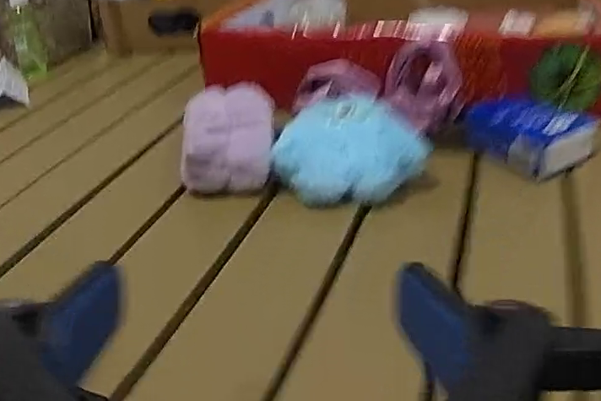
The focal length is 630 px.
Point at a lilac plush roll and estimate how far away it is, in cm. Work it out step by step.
Position in the image: (226, 138)
Opposite edges: (182, 139), (273, 139)
Span in the image = 273 - 182 = 91 px
True span ≈ 5.7 cm
Depth = focal length · true span / span in the image = 630 · 5.7 / 91 = 39.5 cm
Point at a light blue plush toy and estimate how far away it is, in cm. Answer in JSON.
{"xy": [349, 150], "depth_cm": 35.3}
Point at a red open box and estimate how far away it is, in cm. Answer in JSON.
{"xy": [332, 47], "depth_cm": 45.1}
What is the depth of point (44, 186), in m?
0.423
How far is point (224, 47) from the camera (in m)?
0.485
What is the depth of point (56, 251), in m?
0.340
